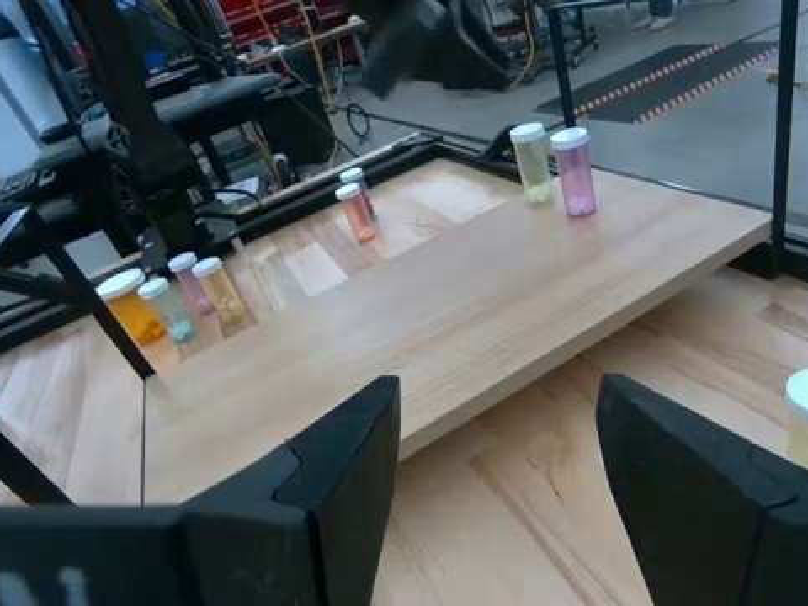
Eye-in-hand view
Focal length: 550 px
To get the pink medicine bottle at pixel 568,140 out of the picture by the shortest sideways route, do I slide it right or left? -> Right
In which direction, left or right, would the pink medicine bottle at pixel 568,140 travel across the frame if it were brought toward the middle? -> Left
